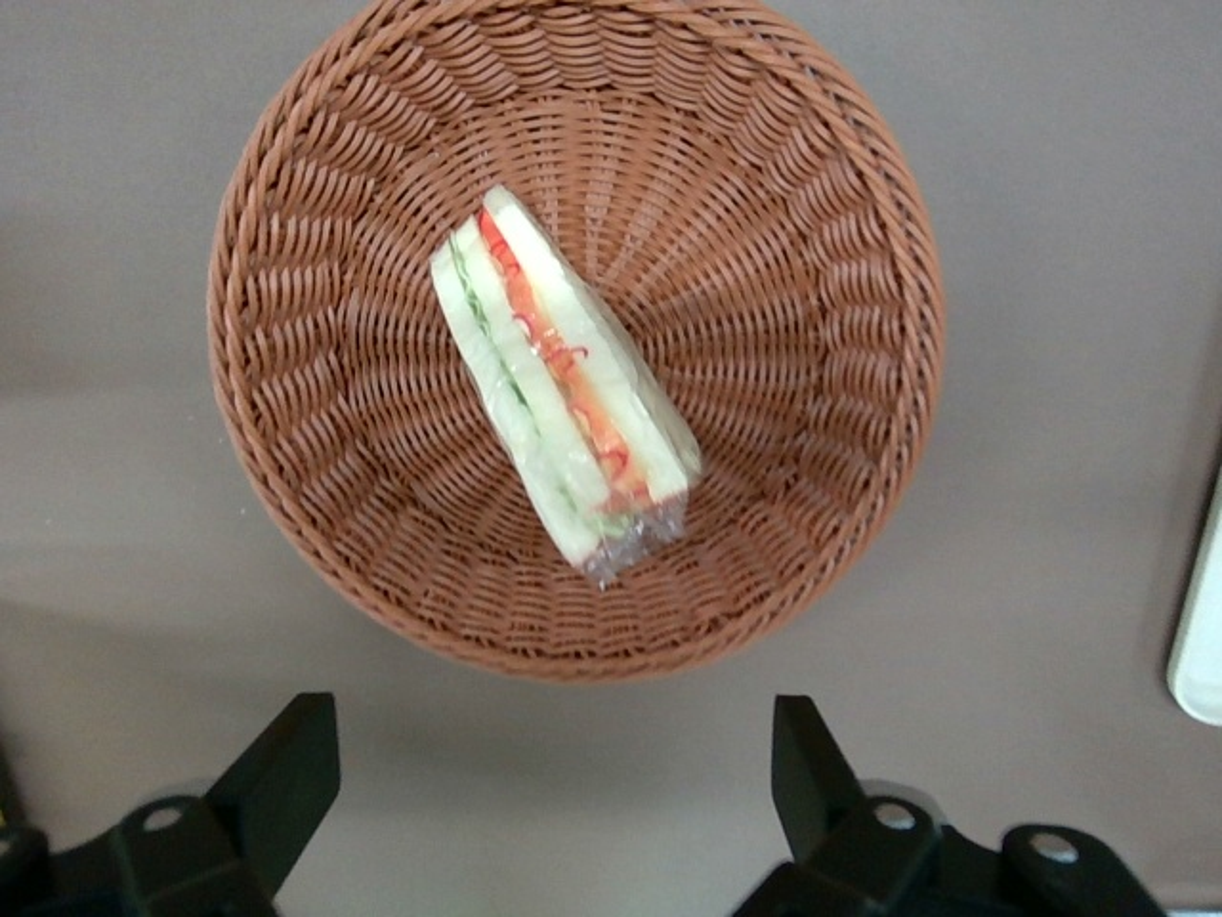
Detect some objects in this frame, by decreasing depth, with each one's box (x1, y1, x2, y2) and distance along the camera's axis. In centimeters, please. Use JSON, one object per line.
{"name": "brown wicker basket", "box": [208, 0, 943, 680], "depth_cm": 31.1}
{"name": "wrapped sandwich", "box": [432, 187, 701, 585], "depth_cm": 24.0}

